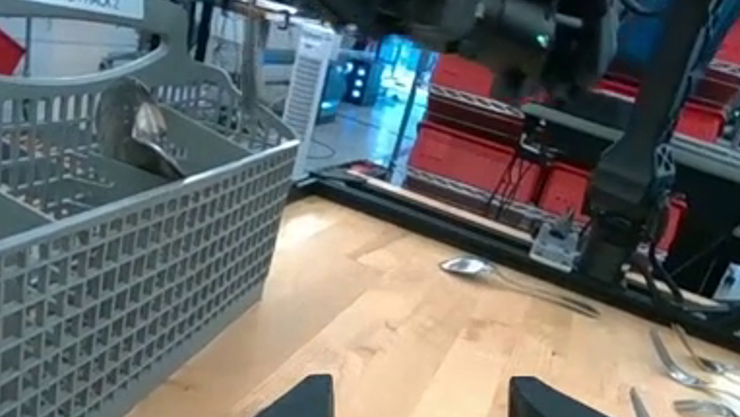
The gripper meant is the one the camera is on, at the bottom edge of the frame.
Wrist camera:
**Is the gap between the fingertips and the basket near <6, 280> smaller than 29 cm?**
Yes

